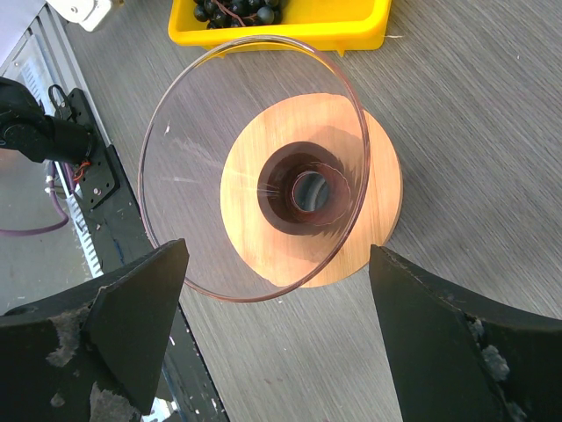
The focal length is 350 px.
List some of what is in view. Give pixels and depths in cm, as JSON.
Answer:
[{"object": "dripper", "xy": [383, 176], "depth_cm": 19.2}]

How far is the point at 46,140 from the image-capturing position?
443mm

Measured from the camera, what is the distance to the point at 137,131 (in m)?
0.49

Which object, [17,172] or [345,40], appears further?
[17,172]

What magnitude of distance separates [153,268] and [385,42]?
0.32 m

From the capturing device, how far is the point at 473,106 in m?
0.30

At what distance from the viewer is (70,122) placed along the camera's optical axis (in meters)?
0.49

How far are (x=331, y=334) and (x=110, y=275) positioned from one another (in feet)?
0.91

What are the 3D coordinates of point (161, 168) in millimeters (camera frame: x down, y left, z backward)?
(-22, 64, -182)

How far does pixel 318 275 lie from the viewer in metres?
0.20

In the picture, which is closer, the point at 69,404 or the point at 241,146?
the point at 69,404

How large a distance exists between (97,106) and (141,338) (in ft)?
1.75

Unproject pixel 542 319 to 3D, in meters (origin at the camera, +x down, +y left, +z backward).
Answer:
(0.022, -0.054, -0.070)

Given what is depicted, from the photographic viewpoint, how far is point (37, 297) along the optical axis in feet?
1.85

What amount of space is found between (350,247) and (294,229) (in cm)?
3.6

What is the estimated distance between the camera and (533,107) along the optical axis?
0.915 feet

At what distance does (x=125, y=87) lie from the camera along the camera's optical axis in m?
0.51
